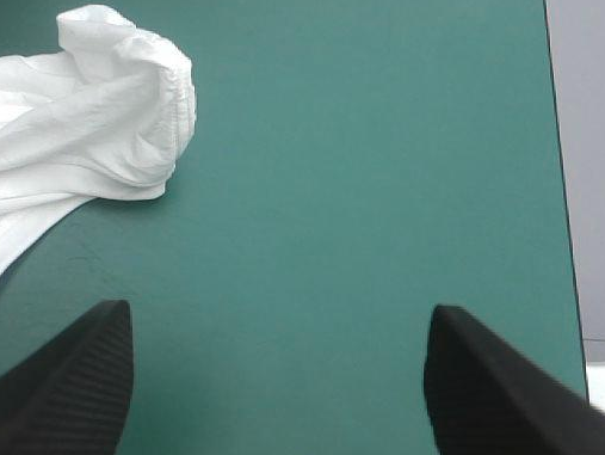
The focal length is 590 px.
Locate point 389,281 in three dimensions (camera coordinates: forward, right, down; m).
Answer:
(0.404, 0.058, 0.036)

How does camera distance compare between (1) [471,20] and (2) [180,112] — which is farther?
(1) [471,20]

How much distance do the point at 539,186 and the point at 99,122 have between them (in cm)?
32.0

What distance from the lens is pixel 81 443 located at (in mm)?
96

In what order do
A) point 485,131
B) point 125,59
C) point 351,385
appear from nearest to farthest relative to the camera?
point 125,59 < point 351,385 < point 485,131

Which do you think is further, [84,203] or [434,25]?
[434,25]

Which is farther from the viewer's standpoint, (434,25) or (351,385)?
(434,25)

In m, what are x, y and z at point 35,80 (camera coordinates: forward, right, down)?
(0.369, -0.172, -0.094)

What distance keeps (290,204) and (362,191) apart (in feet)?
0.18

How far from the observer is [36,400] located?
81 millimetres

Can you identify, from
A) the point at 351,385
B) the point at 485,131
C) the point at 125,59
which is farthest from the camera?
the point at 485,131

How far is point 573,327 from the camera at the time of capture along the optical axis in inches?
16.80

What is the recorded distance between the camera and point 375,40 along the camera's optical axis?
455mm

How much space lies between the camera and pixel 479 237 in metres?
0.43

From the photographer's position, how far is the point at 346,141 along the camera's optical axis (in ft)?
1.39

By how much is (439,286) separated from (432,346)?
0.981 ft

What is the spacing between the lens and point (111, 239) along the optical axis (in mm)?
363

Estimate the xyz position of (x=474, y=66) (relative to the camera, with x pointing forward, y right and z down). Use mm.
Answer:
(471, 136, -128)

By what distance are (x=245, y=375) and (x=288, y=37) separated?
0.24 meters

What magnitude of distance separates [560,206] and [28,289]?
1.222 feet

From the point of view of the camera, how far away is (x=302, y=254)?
394 mm

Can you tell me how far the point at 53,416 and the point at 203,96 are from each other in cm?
34.5

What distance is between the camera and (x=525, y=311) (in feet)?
1.39
